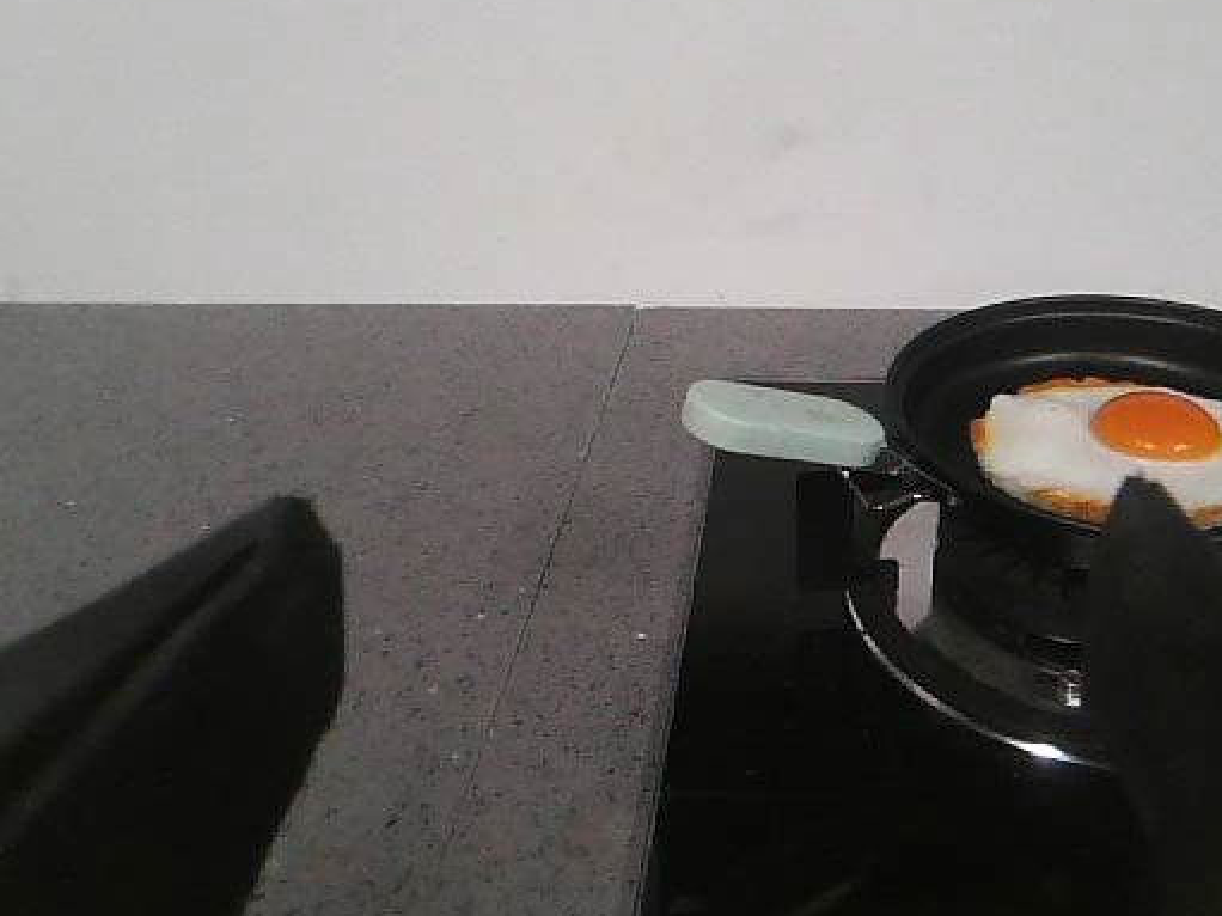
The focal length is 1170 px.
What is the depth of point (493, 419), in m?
0.579
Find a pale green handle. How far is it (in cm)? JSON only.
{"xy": [737, 419], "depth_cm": 34.0}
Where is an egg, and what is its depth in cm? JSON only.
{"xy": [1058, 443], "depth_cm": 40.1}
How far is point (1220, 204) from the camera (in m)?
0.648
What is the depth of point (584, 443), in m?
0.556
